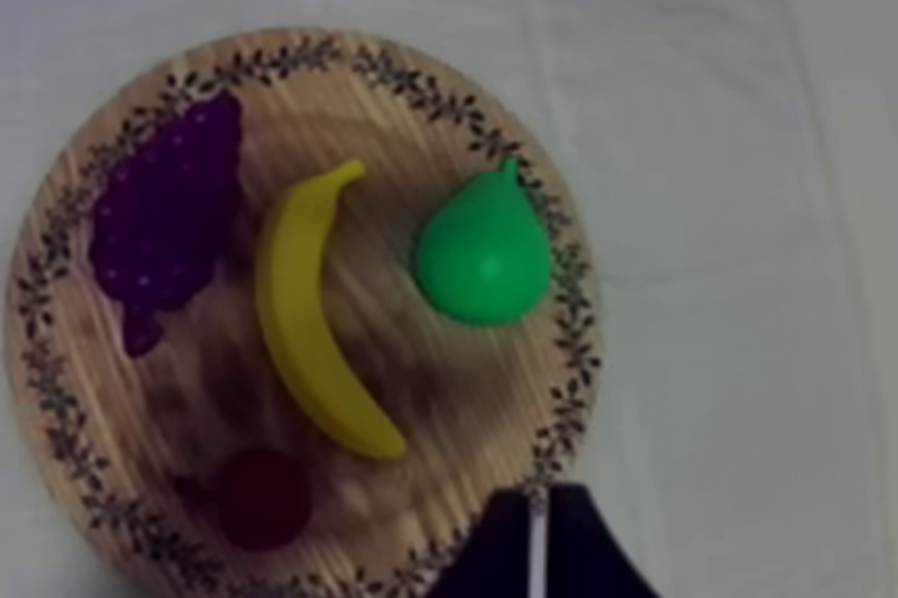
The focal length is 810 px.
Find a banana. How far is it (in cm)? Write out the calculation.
Position in the image: (326, 389)
Opposite edges: (302, 182), (341, 443)
Size in pixels = sqrt((341 - 302)^2 + (443 - 182)^2) = 264 px
Actual size ≈ 12.3 cm
Distance from the camera = focal length * actual size / size in pixels = 810 * 12.3 / 264 = 37.7 cm
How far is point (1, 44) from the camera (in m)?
0.310
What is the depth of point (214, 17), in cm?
35.9
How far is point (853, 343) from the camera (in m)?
0.521
